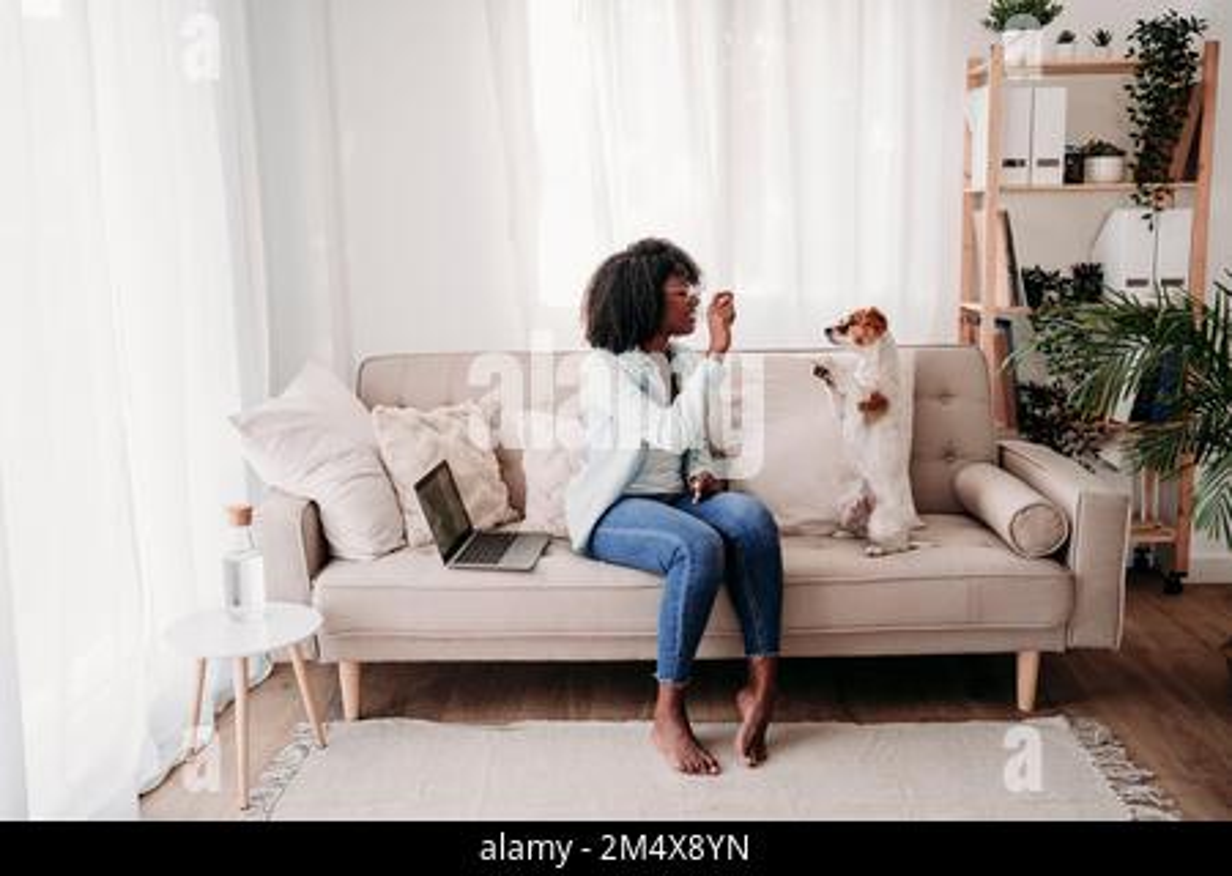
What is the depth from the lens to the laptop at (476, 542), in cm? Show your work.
Edges: (415, 484), (534, 569)
Actual span across the view ≈ 33.6 cm
Span in pixels = √((534 - 415)² + (569 - 484)²) = 146 px
Focal length ≈ 1240 px
Distance from the camera = focal length × actual span / span in pixels = 1240 × 33.6 / 146 = 285.4 cm
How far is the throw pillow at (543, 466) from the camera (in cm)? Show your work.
Edges: (548, 411), (548, 534)
Actual span across the view ≈ 30.2 cm
Span in pixels = 534 - 411 = 123 px
Distance from the camera = focal length × actual span / span in pixels = 1240 × 30.2 / 123 = 304.5 cm
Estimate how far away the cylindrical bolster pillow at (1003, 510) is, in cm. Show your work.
Edges: (960, 467), (1060, 549)
Actual span across the view ≈ 29.0 cm
Span in pixels = √((1060 - 960)² + (549 - 467)²) = 129 px
Distance from the camera = focal length × actual span / span in pixels = 1240 × 29.0 / 129 = 278.8 cm
